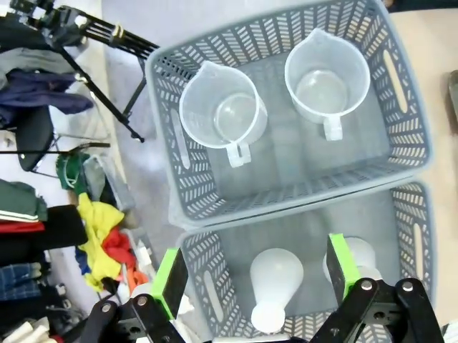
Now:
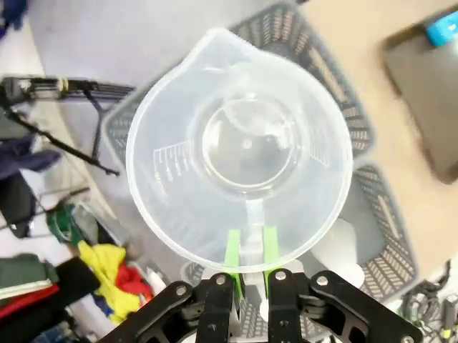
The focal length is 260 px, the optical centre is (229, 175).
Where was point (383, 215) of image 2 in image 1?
[412, 248]
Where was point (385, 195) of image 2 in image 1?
[425, 224]
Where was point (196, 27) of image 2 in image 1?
hidden
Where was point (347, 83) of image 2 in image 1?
[417, 91]
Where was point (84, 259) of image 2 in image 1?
[80, 211]
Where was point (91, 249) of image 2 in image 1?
[91, 204]
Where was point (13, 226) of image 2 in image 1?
[22, 155]
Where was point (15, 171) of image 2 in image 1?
[43, 105]
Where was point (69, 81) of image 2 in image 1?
[125, 31]
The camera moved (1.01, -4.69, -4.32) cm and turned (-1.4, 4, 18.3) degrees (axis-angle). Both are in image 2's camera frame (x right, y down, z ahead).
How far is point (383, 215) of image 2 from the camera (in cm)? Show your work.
Match in image 1: (412, 248)
Lens distortion: too large to triangulate
Depth by eye ≈ 35.9 cm
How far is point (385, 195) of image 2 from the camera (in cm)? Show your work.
Match in image 1: (425, 224)
Lens distortion: too large to triangulate
Depth by eye ≈ 29.9 cm
